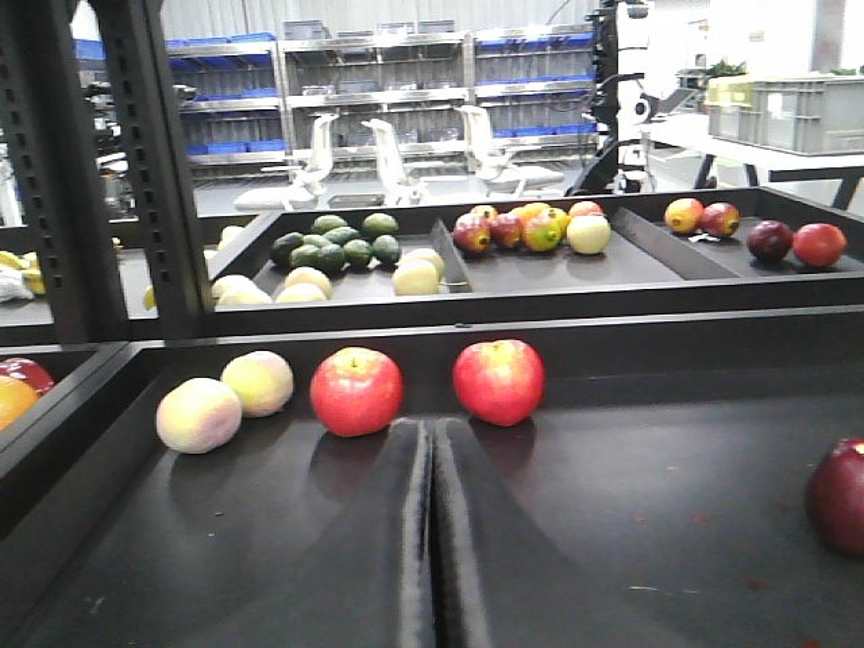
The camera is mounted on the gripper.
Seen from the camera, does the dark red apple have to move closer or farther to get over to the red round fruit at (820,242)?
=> farther
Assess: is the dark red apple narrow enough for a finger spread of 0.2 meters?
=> yes
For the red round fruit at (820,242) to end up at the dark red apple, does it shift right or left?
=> left
